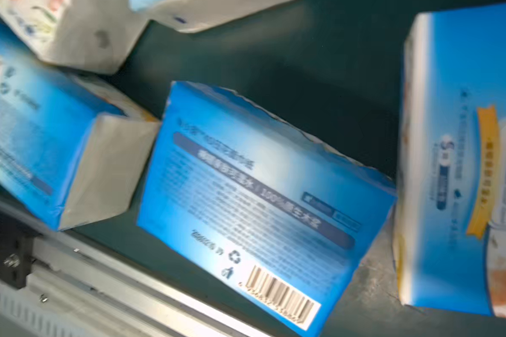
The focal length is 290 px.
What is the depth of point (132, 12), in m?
0.214
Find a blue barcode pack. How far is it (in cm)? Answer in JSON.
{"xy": [273, 210], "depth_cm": 15.5}
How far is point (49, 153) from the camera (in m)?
0.192
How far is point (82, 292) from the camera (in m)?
0.300
